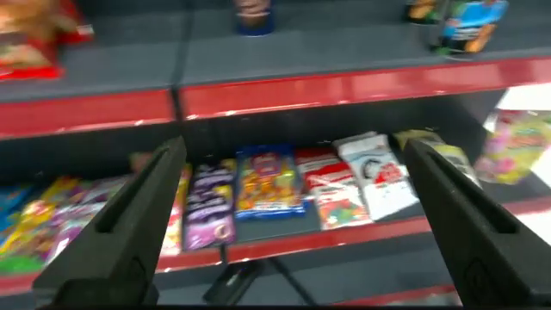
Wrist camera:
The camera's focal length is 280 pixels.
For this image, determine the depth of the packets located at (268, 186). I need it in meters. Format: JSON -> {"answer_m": 0.702}
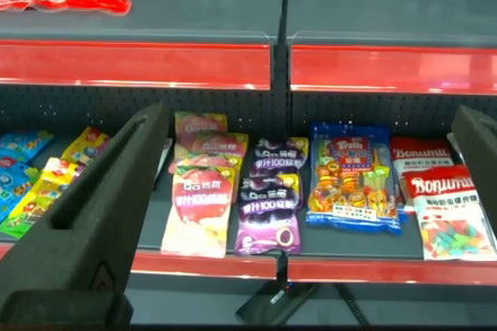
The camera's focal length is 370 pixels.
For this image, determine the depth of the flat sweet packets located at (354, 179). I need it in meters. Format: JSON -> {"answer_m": 0.672}
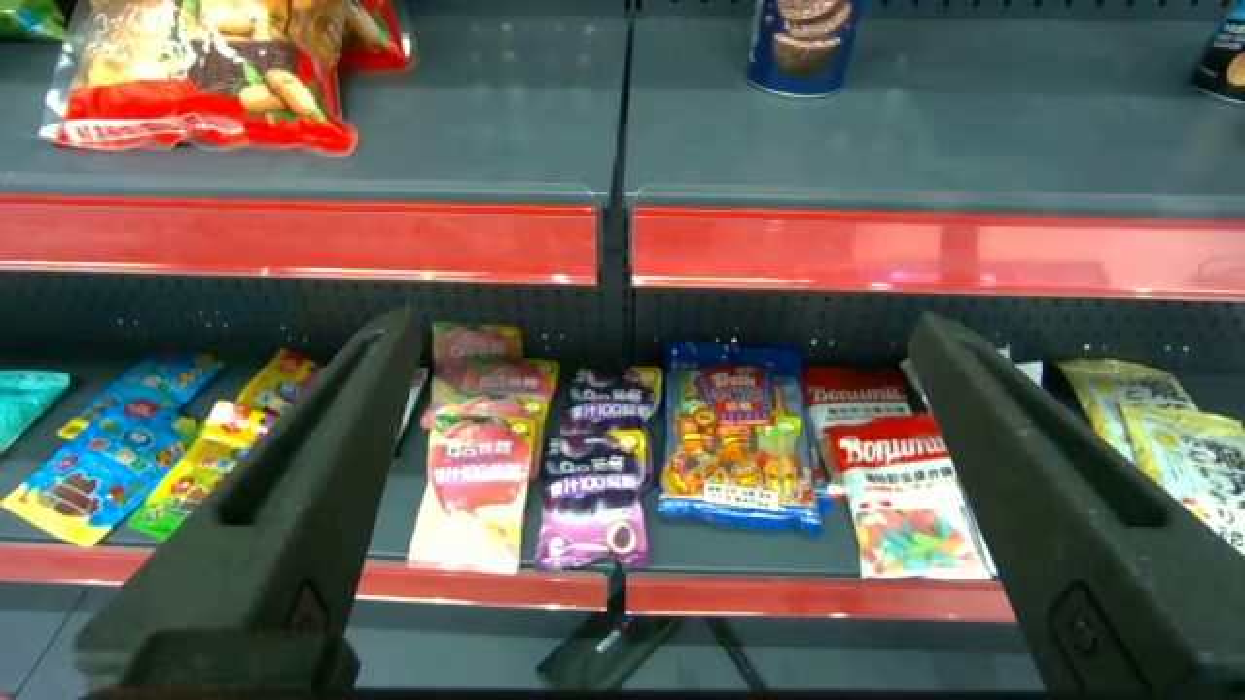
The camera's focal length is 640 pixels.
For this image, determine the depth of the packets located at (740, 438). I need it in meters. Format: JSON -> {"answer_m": 0.672}
